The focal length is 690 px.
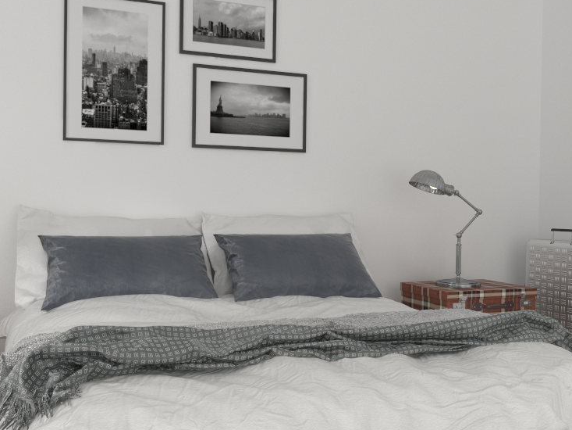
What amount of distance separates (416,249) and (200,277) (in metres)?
1.79

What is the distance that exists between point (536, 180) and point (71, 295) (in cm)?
341

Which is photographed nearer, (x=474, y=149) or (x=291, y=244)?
(x=291, y=244)

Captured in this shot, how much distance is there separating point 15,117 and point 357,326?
2.22m

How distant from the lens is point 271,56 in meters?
4.22

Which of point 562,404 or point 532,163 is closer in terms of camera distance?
point 562,404

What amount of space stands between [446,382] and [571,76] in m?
3.37

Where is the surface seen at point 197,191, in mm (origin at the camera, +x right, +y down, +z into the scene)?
(-516, -140, 4074)

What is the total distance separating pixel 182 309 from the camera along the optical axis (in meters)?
3.14

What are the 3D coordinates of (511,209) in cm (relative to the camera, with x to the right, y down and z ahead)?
(162, -4, 493)

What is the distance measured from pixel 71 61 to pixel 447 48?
2.46 meters

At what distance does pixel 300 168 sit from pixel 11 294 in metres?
1.80

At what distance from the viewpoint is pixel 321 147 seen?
436 cm

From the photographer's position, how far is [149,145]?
13.0 ft

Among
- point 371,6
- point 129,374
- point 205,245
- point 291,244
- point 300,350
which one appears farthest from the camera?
point 371,6

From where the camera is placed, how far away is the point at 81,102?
3816 millimetres

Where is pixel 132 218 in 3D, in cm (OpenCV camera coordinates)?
(-87, 2, 394)

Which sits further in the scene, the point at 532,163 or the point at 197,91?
the point at 532,163

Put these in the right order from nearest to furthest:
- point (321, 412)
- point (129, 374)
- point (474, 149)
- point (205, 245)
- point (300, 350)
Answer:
point (321, 412) < point (129, 374) < point (300, 350) < point (205, 245) < point (474, 149)

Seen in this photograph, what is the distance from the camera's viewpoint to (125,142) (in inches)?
154

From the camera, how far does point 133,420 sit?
5.71 ft

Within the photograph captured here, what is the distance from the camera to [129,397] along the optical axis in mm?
1833

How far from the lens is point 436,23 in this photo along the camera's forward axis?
15.3 feet
